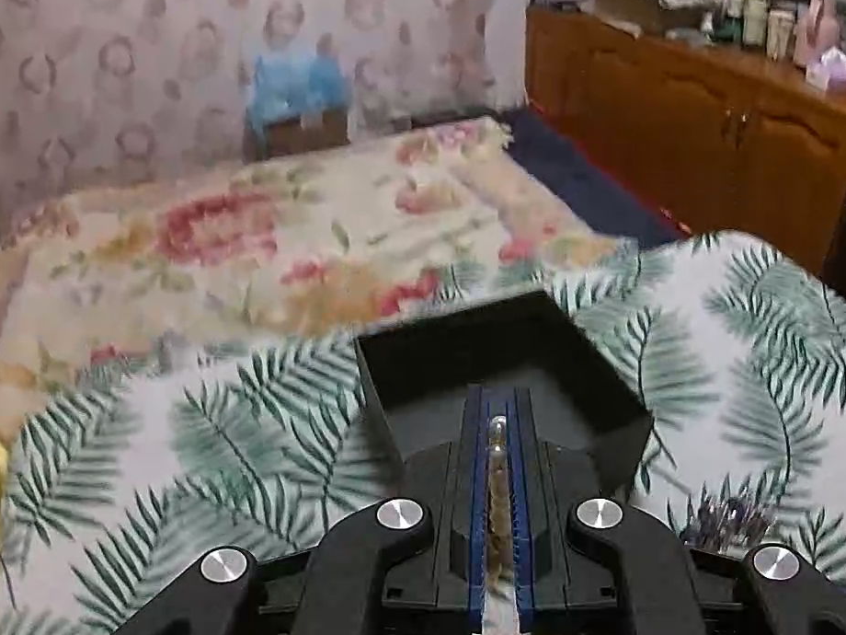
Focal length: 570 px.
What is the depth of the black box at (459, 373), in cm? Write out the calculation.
Physical size ≈ 16.6 cm
Edge pixels: (357, 357), (640, 403)
Size in pixels = sqrt((640 - 357)^2 + (403 - 357)^2) = 287 px
Distance from the camera = focal length * physical size / size in pixels = 570 * 16.6 / 287 = 33.0 cm
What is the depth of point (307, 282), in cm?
93.2
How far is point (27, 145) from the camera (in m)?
1.482
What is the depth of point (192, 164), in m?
1.874
